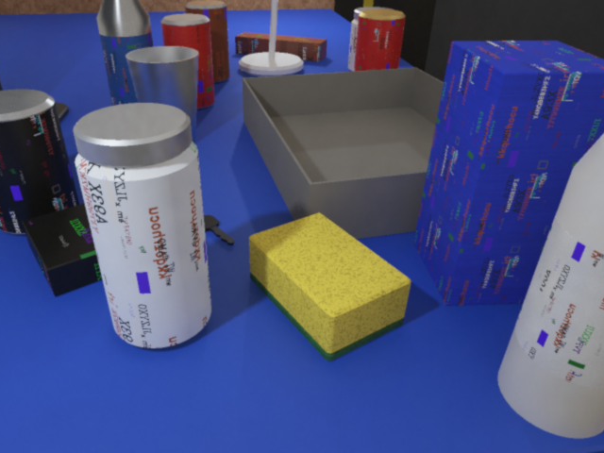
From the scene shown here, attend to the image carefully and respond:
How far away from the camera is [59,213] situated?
40.0 centimetres

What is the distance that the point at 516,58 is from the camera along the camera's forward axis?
0.30 metres

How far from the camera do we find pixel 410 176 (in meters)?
0.41

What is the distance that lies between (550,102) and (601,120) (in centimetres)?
3.5

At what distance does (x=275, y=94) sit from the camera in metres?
0.66

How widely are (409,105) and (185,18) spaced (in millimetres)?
338

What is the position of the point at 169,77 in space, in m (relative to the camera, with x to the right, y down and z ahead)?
(-0.144, -0.162, 0.522)

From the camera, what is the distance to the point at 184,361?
0.999 feet

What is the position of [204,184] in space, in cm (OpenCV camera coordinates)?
(-10.3, -4.4, 50.8)

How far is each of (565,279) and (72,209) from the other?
36.4 cm

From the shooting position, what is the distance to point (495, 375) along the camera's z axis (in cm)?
30.8

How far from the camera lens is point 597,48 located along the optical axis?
0.95 meters

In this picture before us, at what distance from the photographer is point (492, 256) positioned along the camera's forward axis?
339mm

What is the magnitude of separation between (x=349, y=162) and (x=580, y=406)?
1.144 feet

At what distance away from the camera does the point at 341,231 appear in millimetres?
365

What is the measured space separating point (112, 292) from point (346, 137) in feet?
1.32

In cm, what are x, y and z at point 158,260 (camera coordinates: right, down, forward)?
(-8.2, 1.9, 27.1)

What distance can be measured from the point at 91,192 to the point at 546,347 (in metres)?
0.25
